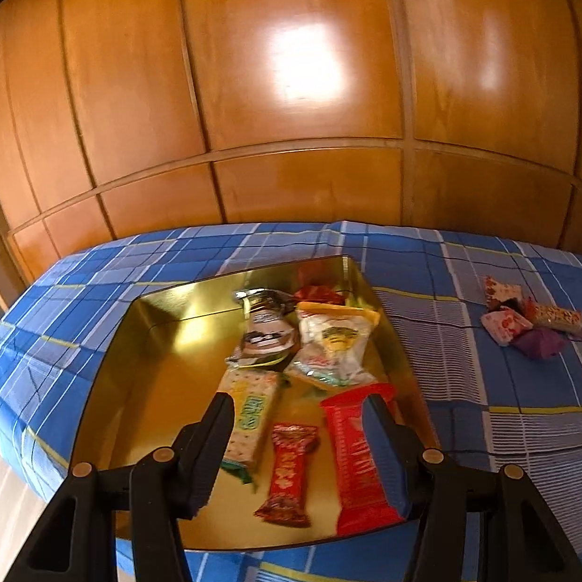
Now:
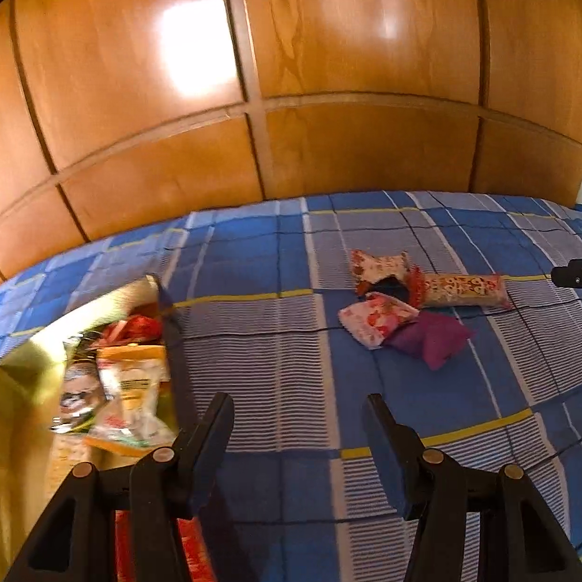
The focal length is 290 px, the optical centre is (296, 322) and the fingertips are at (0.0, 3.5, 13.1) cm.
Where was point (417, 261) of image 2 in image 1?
[527, 293]
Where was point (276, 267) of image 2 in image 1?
[429, 278]
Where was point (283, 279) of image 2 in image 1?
[436, 287]
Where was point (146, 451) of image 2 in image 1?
[343, 388]
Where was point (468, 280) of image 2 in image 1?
[562, 311]
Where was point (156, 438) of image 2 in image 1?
[356, 379]
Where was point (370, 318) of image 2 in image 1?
[503, 322]
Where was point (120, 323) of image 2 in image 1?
[311, 287]
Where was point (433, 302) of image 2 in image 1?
[539, 322]
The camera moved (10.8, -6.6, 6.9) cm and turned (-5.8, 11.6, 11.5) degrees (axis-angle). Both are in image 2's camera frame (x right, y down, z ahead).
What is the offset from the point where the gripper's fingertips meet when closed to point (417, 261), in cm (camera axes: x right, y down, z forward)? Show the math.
Match in image 1: (527, 293)
Lens distortion: too large to triangulate
Estimated depth ≈ 30.6 cm
Right of the camera ≈ 13.8 cm
Down from the camera ≈ -7.1 cm
Offset = (right, down, depth) - fingertips = (13.8, -7.1, 30.6) - (0.0, 3.5, 13.1) = (13.8, -10.6, 17.5) cm
Between the fingers? no
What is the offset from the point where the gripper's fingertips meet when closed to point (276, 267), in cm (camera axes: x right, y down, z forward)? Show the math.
Match in image 1: (429, 278)
Lens distortion: too large to triangulate
Estimated depth ≈ 31.3 cm
Right of the camera ≈ -2.3 cm
Down from the camera ≈ -6.0 cm
Offset = (right, down, depth) - fingertips = (-2.3, -6.0, 31.3) - (0.0, 3.5, 13.1) = (-2.3, -9.5, 18.2) cm
Between the fingers? no
